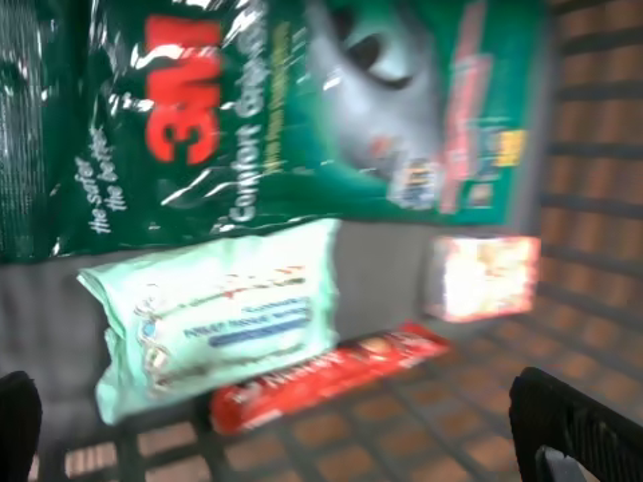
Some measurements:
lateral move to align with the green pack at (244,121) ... 19 mm left
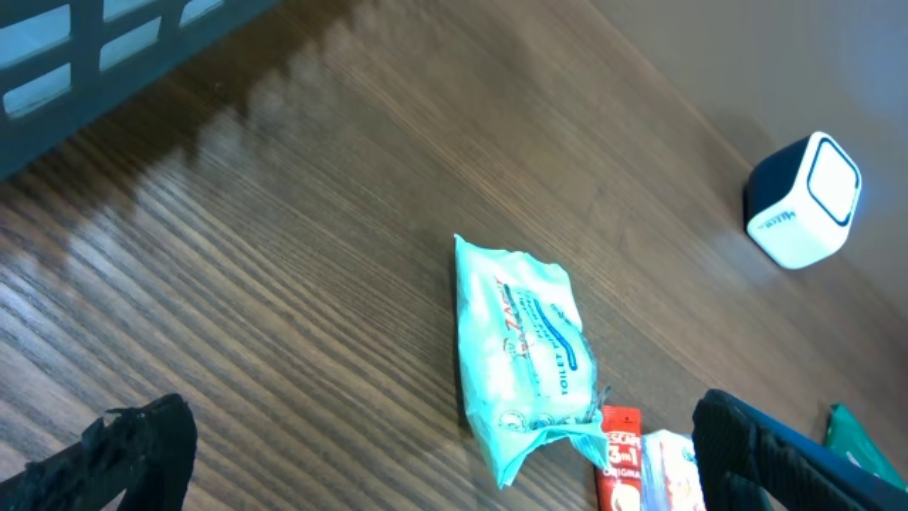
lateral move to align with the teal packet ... 30 mm right
